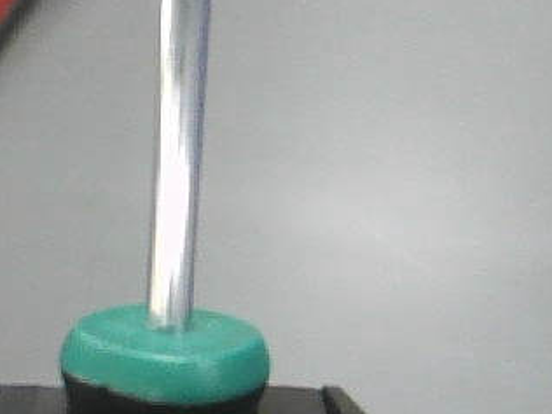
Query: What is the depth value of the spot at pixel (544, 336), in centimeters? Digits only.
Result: 139.3
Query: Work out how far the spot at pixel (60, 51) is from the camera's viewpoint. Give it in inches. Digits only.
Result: 74.0
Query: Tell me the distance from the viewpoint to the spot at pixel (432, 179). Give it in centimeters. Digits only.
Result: 160.9
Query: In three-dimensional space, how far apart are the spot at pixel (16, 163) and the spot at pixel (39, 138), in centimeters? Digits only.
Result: 7.8
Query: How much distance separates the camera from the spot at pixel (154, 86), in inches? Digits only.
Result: 64.9
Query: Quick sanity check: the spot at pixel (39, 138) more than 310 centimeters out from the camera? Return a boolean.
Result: false
